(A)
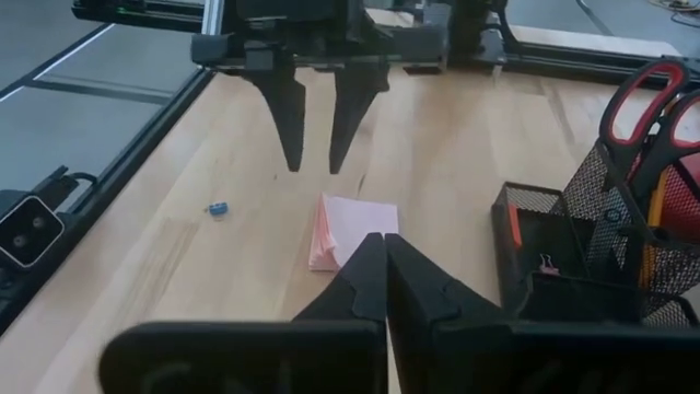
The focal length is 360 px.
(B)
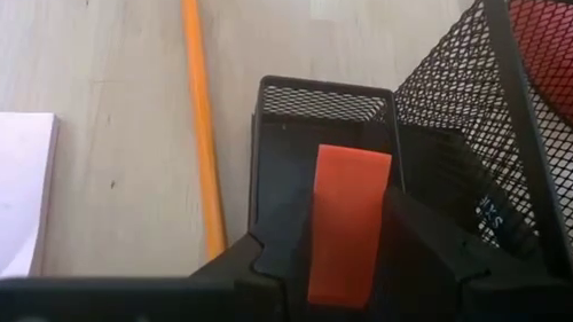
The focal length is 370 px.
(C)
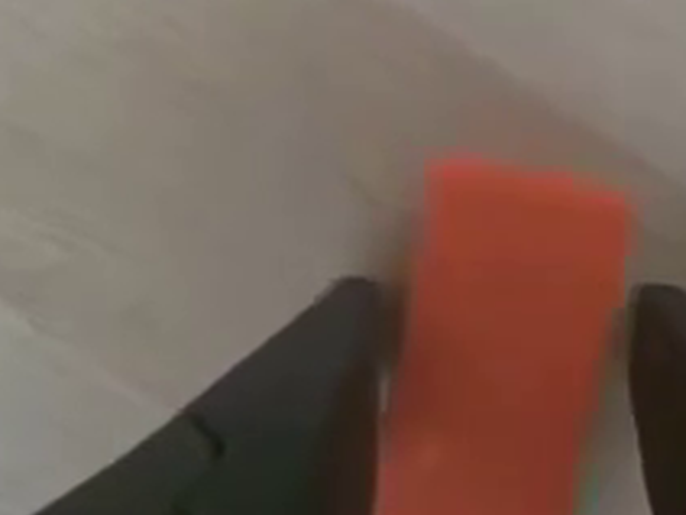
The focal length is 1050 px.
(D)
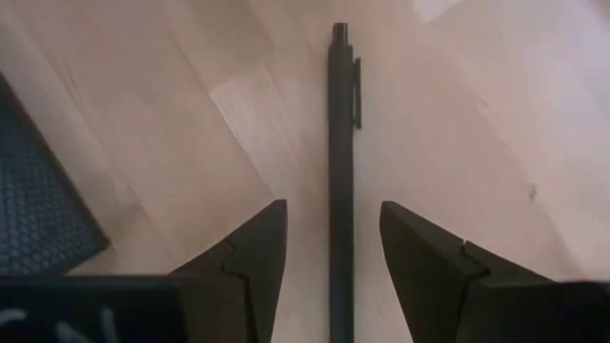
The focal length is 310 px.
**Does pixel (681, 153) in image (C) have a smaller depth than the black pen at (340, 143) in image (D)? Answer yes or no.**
Yes

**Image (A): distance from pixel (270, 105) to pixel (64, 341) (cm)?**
About 22.0 centimeters

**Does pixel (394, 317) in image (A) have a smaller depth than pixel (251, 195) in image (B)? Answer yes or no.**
Yes

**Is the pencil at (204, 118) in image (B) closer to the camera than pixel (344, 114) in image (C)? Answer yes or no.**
No

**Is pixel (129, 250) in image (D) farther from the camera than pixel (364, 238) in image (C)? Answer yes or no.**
Yes

